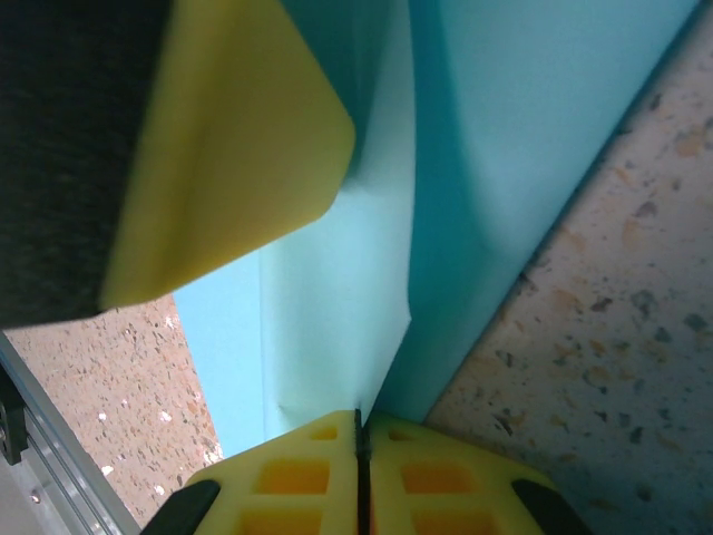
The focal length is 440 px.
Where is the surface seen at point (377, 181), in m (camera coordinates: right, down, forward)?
(0.003, -0.016, 0.075)

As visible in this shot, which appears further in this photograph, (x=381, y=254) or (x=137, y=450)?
(x=137, y=450)

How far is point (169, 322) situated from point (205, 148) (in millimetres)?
109

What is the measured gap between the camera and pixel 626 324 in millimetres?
59

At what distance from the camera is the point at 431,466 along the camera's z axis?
0.231 feet

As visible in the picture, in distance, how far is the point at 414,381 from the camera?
8.2 cm

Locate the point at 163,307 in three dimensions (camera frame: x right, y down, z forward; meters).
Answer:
(-0.061, 0.011, 0.136)

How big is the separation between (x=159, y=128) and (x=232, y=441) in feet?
0.377

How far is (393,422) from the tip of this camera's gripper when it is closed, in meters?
0.013

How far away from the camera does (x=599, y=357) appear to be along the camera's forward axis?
6.2 centimetres

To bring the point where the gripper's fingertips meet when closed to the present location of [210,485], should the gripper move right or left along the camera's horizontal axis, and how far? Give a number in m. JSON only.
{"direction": "left", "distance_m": 0.023}

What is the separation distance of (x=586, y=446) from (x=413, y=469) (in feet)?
0.088

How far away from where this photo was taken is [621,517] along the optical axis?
66mm

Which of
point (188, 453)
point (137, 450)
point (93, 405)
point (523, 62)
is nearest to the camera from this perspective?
point (523, 62)

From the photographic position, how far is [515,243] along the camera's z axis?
65 mm

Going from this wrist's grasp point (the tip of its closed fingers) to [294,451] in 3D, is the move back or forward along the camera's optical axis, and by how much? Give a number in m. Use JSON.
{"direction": "back", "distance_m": 0.021}

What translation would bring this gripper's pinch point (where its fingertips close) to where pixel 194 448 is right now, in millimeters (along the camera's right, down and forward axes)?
(-57, 25, 54)

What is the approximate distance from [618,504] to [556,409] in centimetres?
1.6

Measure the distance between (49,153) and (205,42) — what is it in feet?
0.050

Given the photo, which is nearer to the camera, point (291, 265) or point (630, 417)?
point (630, 417)

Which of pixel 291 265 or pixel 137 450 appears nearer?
pixel 291 265

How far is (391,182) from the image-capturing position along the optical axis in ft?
0.242

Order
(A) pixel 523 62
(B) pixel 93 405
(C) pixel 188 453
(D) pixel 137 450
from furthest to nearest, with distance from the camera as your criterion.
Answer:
(B) pixel 93 405, (D) pixel 137 450, (C) pixel 188 453, (A) pixel 523 62

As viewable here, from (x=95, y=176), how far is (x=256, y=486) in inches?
1.94

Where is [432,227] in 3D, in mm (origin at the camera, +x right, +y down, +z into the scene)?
(12, -7, 71)

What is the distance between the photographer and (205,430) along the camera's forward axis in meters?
0.139

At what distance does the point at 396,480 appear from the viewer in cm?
6.4
